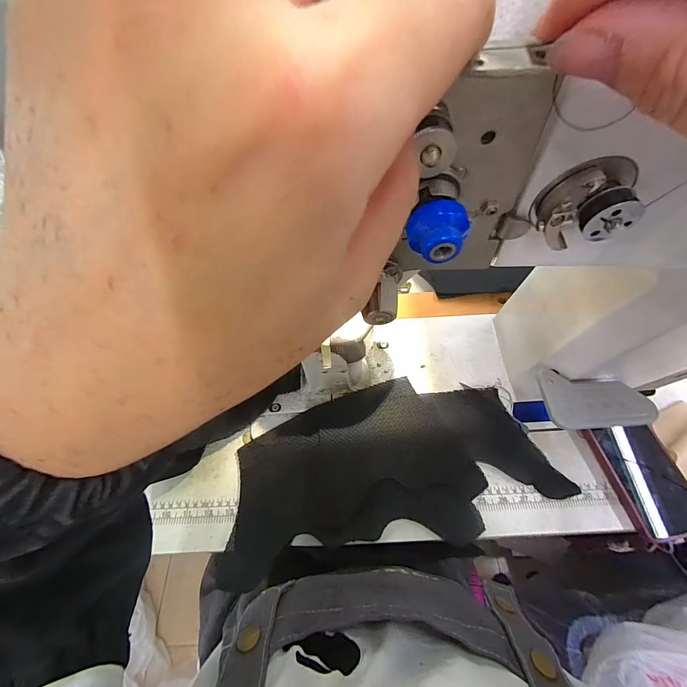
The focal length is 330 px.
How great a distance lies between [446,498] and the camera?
15.89 inches

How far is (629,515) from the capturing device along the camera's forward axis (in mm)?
386

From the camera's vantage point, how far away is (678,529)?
1.210 ft

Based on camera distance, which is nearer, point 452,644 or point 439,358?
point 452,644

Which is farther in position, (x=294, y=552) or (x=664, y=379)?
(x=664, y=379)

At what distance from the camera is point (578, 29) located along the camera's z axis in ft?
0.253

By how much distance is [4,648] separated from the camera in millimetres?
137

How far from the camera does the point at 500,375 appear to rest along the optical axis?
47.3cm

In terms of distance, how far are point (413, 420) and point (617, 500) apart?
9.84 inches

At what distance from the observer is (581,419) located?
1.178 feet

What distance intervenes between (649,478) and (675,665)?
0.212m

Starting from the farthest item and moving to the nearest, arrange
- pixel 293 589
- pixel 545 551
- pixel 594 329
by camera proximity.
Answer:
pixel 545 551
pixel 594 329
pixel 293 589

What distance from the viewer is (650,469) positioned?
39.3 centimetres

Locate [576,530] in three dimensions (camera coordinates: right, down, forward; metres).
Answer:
(0.268, 0.214, 0.384)

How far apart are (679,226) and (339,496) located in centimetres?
37.0

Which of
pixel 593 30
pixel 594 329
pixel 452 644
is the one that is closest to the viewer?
pixel 593 30

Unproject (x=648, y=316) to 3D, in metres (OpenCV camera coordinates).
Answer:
(0.248, -0.022, 0.271)

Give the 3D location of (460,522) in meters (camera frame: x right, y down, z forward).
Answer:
(0.136, 0.208, 0.388)

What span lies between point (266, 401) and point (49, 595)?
30.3 centimetres

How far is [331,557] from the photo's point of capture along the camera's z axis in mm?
367

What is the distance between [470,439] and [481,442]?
13mm

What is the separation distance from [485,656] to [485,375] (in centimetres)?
32.4

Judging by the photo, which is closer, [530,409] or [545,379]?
[545,379]
